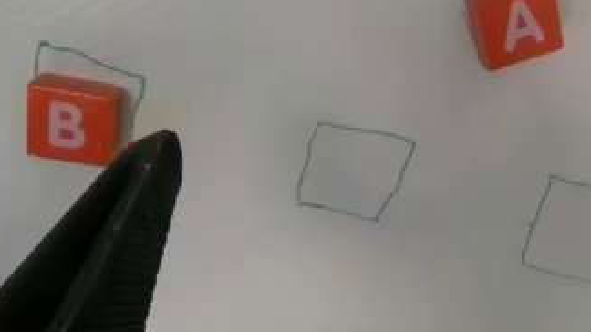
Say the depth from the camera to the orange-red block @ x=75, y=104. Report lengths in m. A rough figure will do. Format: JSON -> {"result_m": 0.21}
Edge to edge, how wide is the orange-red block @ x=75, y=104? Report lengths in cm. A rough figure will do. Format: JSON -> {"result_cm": 3}
